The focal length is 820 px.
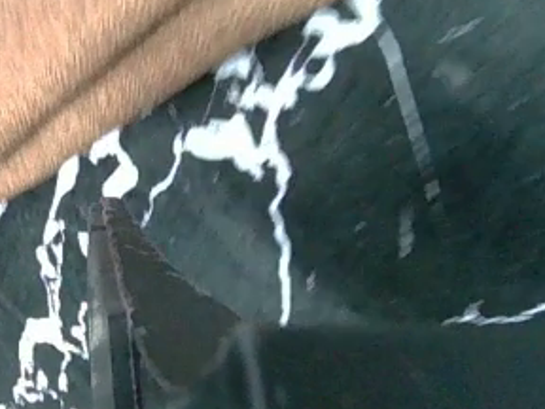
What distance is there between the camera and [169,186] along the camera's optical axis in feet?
0.609

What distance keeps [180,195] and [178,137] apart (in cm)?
1.4

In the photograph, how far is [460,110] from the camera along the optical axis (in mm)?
150

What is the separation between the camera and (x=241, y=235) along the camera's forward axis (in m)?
0.180

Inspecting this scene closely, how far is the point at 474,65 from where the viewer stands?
14.6cm

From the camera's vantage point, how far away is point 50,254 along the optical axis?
0.212 metres

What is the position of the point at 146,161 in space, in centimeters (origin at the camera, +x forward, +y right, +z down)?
(18.7, -2.9, -1.0)

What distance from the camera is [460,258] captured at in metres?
0.158

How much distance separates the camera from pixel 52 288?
0.707 feet

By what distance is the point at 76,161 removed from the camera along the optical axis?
19.8cm

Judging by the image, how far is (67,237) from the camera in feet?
0.679

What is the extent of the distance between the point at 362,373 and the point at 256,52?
135 mm

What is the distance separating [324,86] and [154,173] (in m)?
0.047

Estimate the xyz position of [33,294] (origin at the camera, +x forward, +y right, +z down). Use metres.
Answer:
(0.220, -0.065, 0.025)

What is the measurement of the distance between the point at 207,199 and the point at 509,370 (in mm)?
147

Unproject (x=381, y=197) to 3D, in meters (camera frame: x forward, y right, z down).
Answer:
(0.162, 0.019, -0.002)
